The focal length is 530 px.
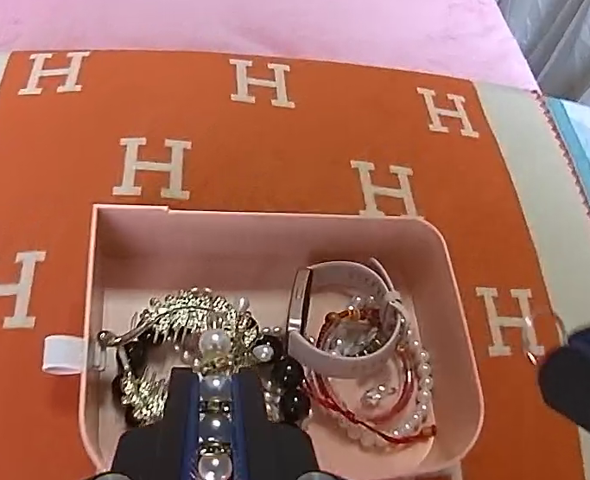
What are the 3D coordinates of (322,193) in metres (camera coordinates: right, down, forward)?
(0.017, -0.029, 0.329)

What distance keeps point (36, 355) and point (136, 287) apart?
0.207 ft

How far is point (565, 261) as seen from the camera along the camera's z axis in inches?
13.66

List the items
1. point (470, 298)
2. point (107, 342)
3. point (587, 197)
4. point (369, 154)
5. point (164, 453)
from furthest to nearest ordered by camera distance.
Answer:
1. point (587, 197)
2. point (369, 154)
3. point (470, 298)
4. point (107, 342)
5. point (164, 453)

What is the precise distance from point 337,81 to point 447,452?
27.2 centimetres

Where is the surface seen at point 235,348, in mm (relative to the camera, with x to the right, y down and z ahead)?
(-27, 50, 242)

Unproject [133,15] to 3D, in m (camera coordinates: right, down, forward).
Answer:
(-0.188, -0.272, 0.579)

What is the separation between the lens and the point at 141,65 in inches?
14.04

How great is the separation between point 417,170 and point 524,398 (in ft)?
0.54

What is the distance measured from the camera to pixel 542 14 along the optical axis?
1.31 m

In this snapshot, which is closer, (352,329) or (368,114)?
(352,329)

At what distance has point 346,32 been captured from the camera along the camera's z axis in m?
0.64

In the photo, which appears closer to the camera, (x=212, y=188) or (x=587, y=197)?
(x=212, y=188)

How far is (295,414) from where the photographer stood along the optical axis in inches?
9.37

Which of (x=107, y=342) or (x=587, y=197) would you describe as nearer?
(x=107, y=342)

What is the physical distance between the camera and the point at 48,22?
0.55 meters

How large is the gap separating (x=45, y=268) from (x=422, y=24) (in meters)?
0.62

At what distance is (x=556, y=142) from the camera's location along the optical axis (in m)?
0.42

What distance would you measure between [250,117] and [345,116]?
0.226 ft

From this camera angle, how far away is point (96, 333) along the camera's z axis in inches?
8.66

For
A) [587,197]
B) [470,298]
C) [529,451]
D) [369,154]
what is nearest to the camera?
[529,451]

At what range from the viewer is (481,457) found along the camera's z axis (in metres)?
0.26

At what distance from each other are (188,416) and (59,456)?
159 mm
